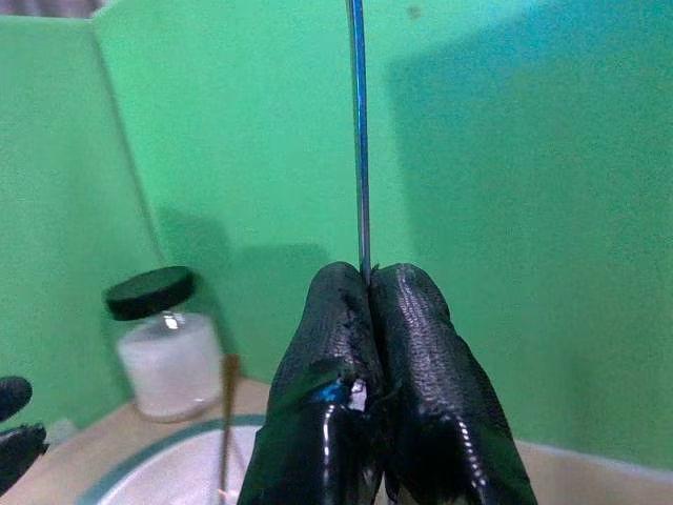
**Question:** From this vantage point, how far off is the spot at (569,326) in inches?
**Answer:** 11.6 inches.

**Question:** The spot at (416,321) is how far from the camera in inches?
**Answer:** 2.8 inches.

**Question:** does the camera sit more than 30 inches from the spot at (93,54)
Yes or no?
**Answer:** No.

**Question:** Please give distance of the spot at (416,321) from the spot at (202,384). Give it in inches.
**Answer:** 18.3 inches.

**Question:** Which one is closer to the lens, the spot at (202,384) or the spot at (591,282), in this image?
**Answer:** The spot at (591,282).

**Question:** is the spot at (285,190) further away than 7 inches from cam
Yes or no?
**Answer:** Yes.

